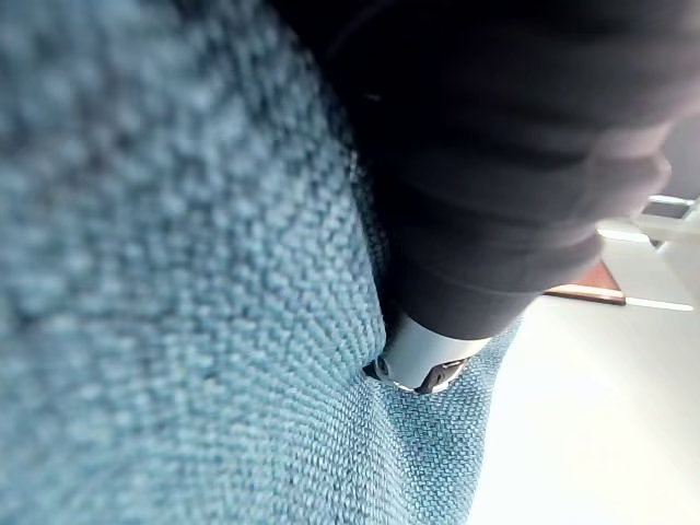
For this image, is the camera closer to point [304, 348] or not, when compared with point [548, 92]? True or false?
false
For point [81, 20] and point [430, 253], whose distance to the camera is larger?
point [430, 253]
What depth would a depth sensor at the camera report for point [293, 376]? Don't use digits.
eight centimetres
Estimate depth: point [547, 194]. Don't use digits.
six centimetres
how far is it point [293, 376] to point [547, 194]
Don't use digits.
six centimetres
